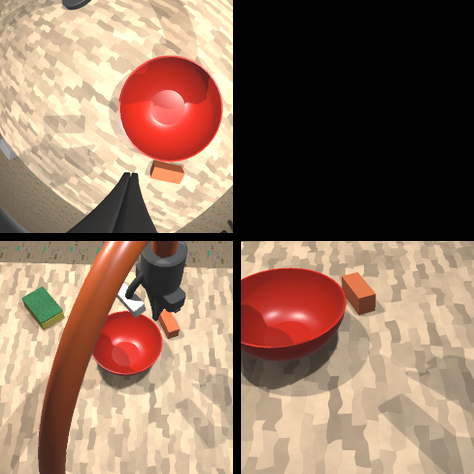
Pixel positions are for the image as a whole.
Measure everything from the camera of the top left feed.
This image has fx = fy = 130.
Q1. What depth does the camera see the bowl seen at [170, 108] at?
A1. About 25.6 centimeters.

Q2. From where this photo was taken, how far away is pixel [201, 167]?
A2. About 25.9 centimeters.

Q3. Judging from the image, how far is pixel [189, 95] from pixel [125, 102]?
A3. About 13.1 centimeters.

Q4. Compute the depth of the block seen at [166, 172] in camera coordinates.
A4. About 24.6 centimeters.

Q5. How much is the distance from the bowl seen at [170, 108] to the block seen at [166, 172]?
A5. About 13.2 centimeters.

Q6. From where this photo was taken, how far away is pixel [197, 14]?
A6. About 21.2 centimeters.

